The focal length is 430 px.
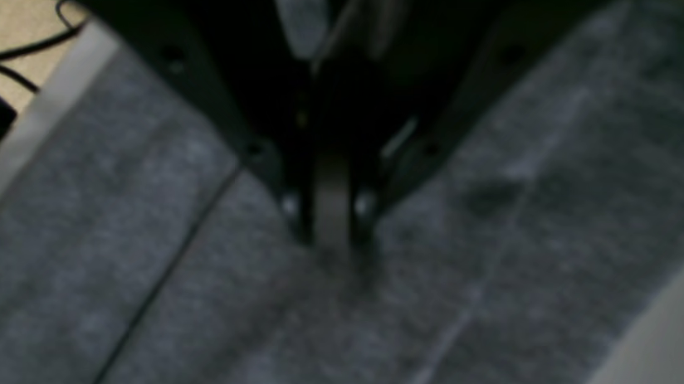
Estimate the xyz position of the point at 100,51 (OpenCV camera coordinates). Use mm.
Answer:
(-72, -42, 129)

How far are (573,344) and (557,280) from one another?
0.053 ft

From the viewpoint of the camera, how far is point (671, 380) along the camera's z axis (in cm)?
12.3

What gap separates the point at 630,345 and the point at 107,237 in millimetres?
150

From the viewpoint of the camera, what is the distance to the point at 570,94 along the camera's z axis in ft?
0.389

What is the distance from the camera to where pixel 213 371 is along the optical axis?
13.2 cm

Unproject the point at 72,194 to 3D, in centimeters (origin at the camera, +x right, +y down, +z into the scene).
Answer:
(-7.9, 0.1, 12.9)

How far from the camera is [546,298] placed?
0.396ft

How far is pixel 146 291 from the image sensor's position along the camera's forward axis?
0.436 feet

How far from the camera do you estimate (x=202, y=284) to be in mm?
130

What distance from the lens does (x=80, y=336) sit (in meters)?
0.135

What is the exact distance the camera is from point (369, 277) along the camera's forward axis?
0.127m

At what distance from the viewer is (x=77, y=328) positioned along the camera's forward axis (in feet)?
0.443

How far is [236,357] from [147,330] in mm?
28

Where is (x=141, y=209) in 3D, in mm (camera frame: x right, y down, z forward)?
(-60, 5, 129)

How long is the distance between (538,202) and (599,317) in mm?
32

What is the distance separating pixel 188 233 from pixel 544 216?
103 mm

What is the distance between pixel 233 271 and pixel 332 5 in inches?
3.34
